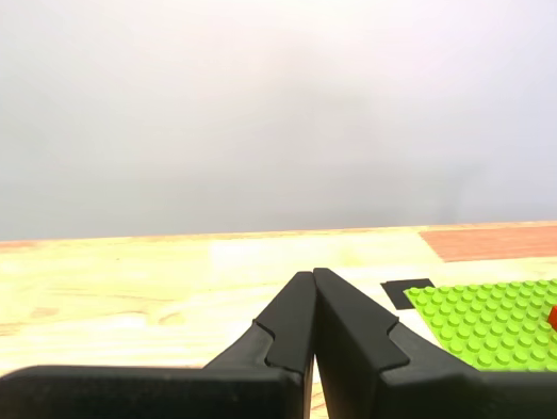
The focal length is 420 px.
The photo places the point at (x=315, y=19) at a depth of 0.92 m.
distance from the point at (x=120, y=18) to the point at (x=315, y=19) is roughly 0.41 m
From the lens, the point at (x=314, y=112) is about 1.00 m away.
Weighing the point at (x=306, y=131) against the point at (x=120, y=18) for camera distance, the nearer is the point at (x=120, y=18).
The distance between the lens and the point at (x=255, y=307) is 0.39 m.
